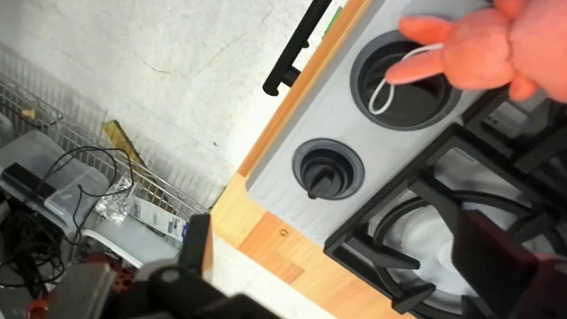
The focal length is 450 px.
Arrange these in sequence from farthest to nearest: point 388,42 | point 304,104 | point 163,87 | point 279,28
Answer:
1. point 163,87
2. point 279,28
3. point 304,104
4. point 388,42

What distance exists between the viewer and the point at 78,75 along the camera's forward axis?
3.755 feet

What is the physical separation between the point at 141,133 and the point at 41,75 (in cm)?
32.2

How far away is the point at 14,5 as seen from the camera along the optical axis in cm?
109.7

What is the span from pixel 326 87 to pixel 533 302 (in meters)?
0.190

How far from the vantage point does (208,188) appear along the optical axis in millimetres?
1206

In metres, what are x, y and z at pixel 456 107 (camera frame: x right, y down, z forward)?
(0.094, -0.028, 0.249)

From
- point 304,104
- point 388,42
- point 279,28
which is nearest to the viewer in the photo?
point 388,42

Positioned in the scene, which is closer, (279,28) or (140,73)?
(279,28)

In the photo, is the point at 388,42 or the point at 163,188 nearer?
the point at 388,42

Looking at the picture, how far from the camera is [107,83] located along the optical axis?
112.4 cm

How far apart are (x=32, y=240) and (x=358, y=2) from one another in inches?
44.16

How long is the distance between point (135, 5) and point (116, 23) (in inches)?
3.01

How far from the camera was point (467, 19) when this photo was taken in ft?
0.686

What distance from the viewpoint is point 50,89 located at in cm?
120.8

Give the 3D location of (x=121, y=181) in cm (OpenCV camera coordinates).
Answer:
(-43.9, 6.1, 118.9)

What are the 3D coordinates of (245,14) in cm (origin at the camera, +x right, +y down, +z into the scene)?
(-7.7, -28.8, 89.8)

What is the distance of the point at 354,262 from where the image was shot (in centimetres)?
33.3

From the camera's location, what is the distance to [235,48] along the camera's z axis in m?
0.946

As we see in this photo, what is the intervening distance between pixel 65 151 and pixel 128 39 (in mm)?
406

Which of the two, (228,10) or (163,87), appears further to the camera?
(163,87)

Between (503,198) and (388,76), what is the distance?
3.96 inches

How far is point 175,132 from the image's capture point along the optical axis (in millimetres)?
1138
